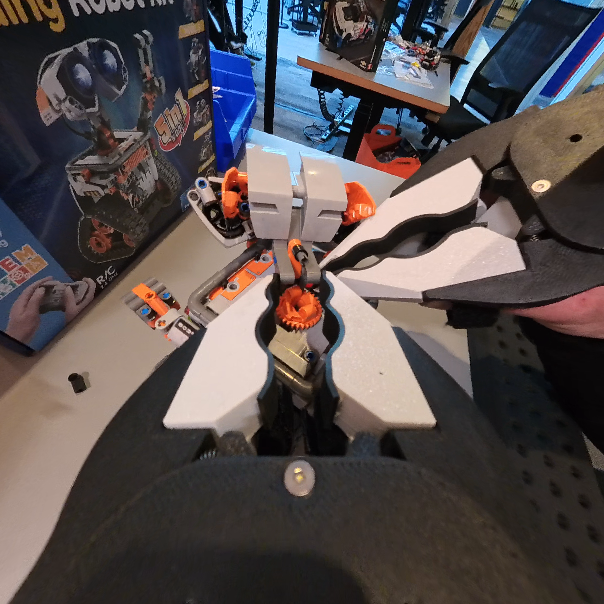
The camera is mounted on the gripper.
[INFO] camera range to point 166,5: 8 in
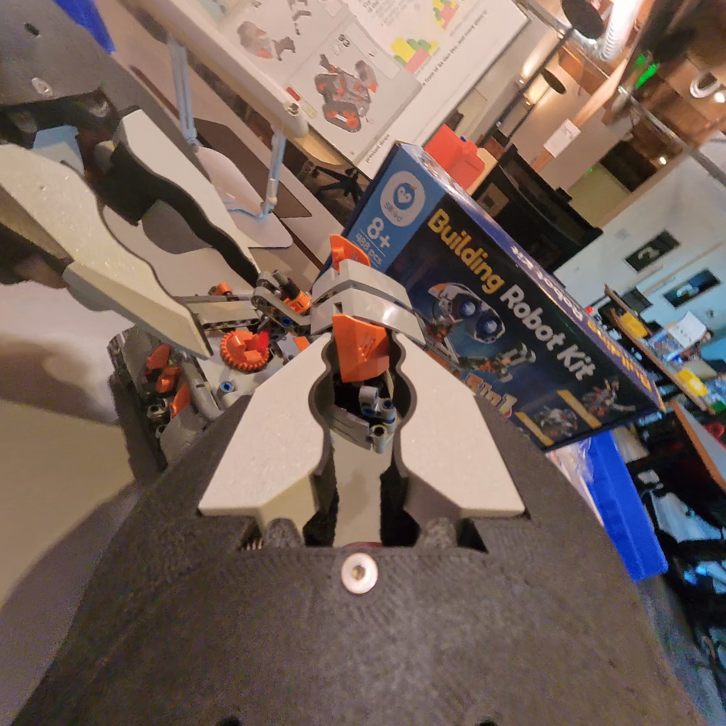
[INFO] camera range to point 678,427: 84 in
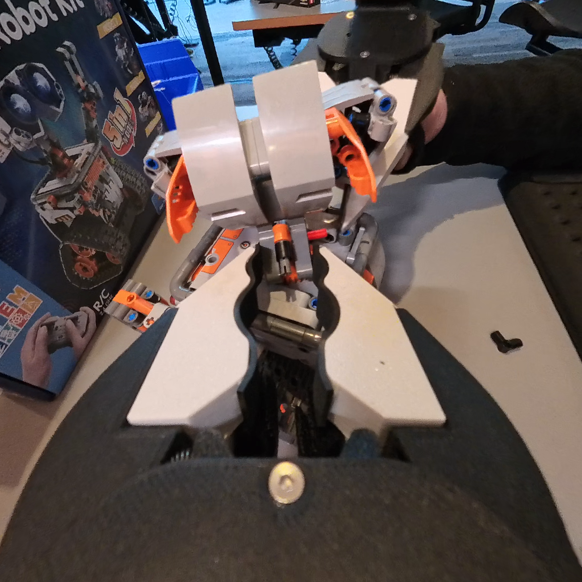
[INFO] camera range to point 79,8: 9 in
